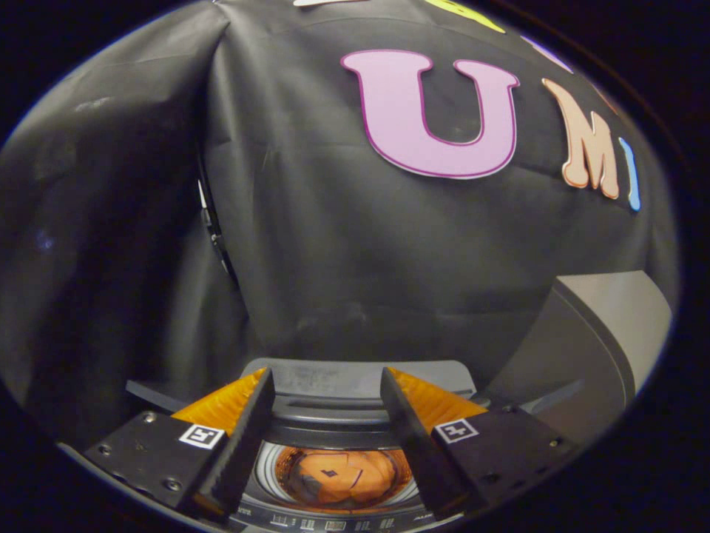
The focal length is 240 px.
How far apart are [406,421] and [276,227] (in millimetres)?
281

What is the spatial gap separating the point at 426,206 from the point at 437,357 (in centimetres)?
29.4

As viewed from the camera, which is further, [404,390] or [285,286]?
[285,286]

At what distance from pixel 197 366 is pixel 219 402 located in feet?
0.920

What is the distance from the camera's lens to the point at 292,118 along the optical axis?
0.763 ft

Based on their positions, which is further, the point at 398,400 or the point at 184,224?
the point at 184,224

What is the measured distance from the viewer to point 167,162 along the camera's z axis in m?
0.203

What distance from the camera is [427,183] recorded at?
27.0 centimetres

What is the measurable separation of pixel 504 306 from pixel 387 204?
269 mm

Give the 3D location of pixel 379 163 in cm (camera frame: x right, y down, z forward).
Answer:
(3.1, -14.0, 26.2)

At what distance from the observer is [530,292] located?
0.326 m

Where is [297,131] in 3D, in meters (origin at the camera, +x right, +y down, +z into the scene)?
(-0.063, -0.187, 0.242)

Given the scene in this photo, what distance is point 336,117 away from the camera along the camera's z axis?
0.768 ft

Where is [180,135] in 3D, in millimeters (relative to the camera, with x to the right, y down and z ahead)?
(-211, -194, 200)

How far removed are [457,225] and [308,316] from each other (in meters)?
0.261

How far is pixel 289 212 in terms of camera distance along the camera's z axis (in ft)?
0.952

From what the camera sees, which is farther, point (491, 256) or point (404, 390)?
point (491, 256)

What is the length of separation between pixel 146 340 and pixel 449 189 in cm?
45.3

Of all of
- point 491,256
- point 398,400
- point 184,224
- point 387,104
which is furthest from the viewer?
point 491,256

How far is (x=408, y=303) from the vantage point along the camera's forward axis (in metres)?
0.353

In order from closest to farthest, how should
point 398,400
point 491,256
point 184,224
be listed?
point 398,400 < point 184,224 < point 491,256

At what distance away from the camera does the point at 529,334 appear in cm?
36.2

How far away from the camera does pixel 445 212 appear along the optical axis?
11.22 inches
